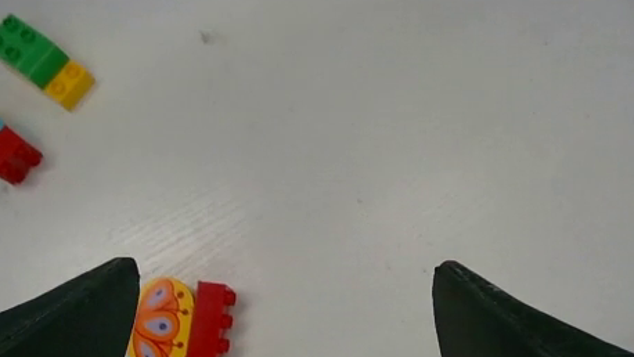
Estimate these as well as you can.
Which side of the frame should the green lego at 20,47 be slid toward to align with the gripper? right
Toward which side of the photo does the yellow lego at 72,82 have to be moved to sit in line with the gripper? right
